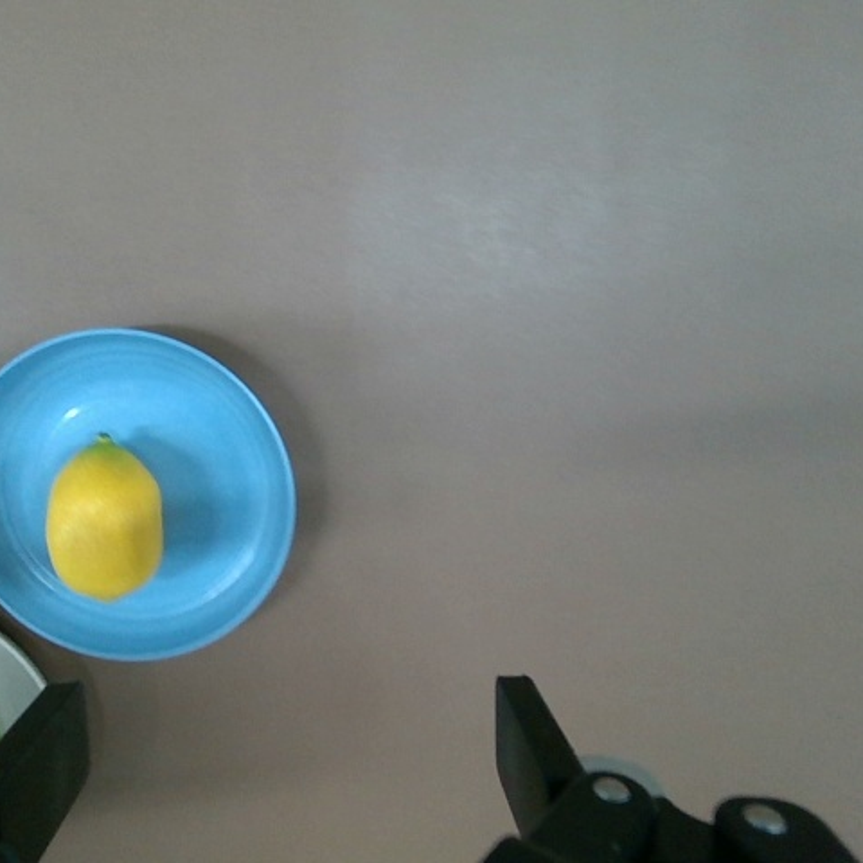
| the lemon width estimate | 7 centimeters. |
| spatial distance the lemon at x=105, y=507 to the blue plate at x=132, y=385 | 8 centimeters. |
| measured depth of the lemon | 36 centimeters. |
